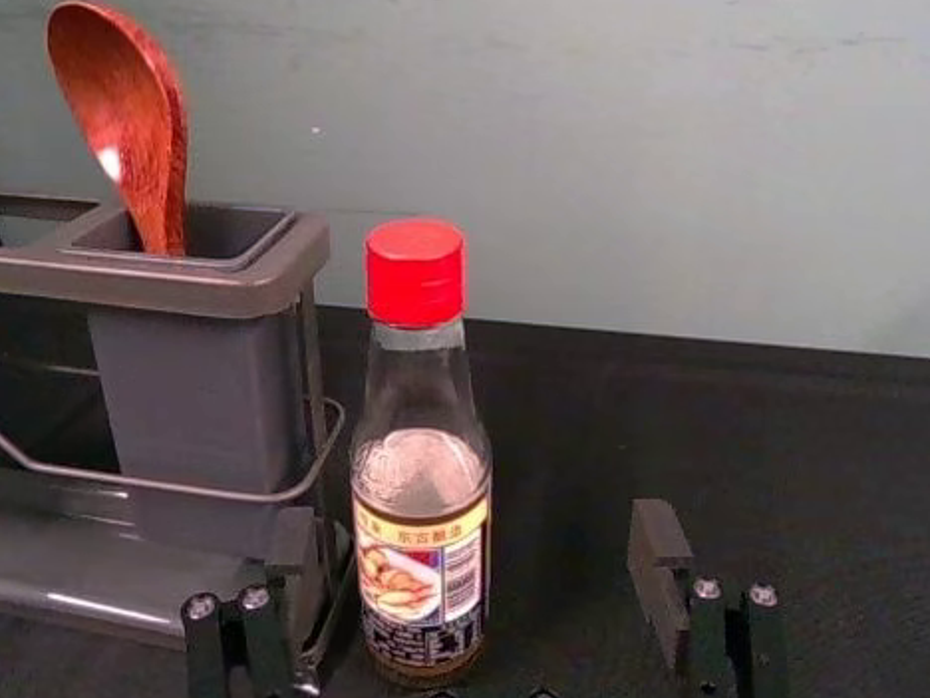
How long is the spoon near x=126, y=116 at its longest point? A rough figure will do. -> 8 cm.
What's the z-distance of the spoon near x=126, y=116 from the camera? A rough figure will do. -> 27 cm.
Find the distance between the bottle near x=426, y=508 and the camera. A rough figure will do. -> 24 cm.
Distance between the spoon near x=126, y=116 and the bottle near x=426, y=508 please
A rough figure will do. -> 16 cm.
